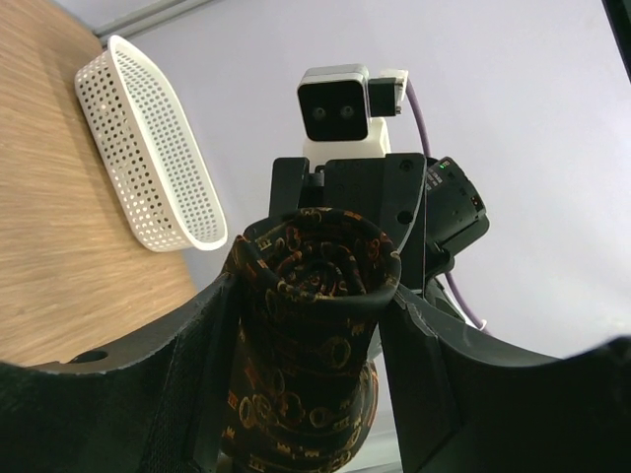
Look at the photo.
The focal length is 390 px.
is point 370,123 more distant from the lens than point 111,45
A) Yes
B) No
B)
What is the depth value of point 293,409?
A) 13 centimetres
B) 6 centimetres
A)
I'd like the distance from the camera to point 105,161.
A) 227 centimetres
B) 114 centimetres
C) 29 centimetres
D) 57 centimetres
D)
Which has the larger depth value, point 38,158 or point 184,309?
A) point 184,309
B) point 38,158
B)
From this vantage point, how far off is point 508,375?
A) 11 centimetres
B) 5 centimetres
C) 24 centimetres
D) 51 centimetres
B)
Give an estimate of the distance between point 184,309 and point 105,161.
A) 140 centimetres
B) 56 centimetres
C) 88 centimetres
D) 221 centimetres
B)
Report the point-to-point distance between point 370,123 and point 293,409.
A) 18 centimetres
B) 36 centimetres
A)
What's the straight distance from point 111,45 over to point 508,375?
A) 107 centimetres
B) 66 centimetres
B)
